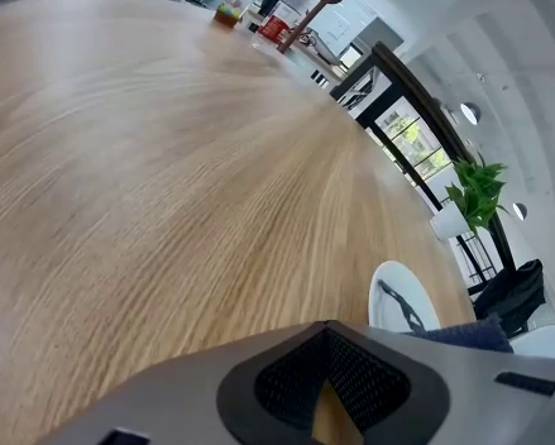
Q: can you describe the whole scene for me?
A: a wood-grain tabletop fills most of the view, with the gray and black gripper along the bottom. on the right there's a white plate with something dark on it, some dark blue fabric-like material and a leafy plant in a white pot. behind the table are a dark chair, windows and a white ceiling with hanging lamps, all tilted at an angle.
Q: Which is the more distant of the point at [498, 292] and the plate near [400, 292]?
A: the point at [498, 292]
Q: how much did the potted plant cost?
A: i can't tell the plant's price from a photo.
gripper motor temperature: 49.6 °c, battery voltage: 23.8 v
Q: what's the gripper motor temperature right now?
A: the gripper motor is at 49.6 °c.
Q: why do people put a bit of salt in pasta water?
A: it seasons the pasta as it cooks so it tastes better.
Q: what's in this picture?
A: it's a tilted close-up view across a wooden table, with a gripper at the bottom edge, a white plate and a green plant in a white pot.
